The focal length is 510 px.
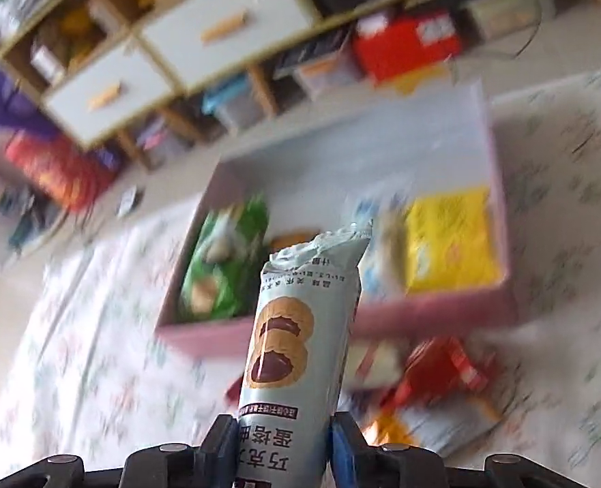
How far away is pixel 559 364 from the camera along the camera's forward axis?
0.793 feet

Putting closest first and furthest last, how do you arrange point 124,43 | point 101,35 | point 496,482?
point 496,482
point 124,43
point 101,35

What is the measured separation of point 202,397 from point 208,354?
0.032m

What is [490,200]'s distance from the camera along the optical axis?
319 millimetres

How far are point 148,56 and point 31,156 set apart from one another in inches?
23.36

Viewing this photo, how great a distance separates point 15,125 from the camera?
51.46 inches

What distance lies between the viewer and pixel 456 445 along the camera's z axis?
0.237 metres

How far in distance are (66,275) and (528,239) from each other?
21.00 inches

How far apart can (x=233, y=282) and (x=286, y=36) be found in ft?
2.784

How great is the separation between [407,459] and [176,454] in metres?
0.043

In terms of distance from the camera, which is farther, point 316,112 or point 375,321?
point 316,112

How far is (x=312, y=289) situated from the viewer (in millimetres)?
131

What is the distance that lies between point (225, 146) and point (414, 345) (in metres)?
1.100

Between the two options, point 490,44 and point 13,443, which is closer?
point 13,443

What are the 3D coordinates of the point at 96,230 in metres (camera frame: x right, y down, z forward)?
(-0.595, -0.049, 1.412)

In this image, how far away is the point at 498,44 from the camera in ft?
3.231

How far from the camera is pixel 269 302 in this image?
131 mm

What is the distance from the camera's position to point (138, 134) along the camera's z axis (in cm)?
136.8

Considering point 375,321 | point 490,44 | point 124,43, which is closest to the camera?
point 375,321

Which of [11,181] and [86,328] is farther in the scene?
[11,181]

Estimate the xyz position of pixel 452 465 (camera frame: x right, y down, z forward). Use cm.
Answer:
(8.0, 11.2, 23.7)

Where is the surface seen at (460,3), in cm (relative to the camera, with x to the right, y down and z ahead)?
(33.2, -50.9, 94.7)

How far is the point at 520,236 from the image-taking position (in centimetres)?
30.7
